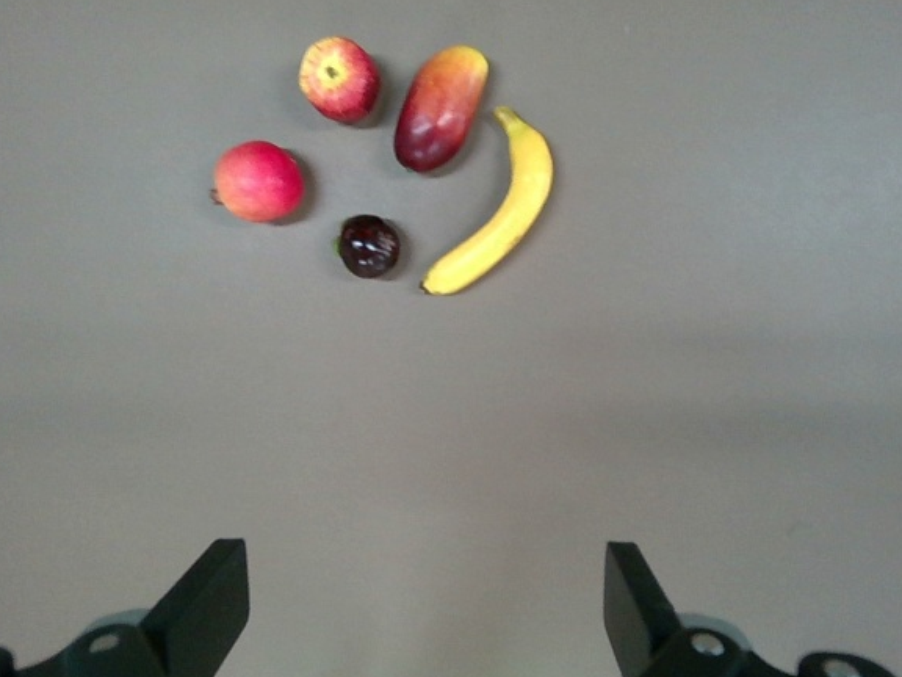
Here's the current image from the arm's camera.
> A bar sliding in from the right side of the image would reach which one last, the plain red round fruit located at (x=259, y=176) or the banana?
Options: the banana | the plain red round fruit
the plain red round fruit
> If the banana slid into the plain red round fruit located at (x=259, y=176), which way would the plain red round fruit located at (x=259, y=176) get knocked from the camera's view, right or left?
Options: right | left
left
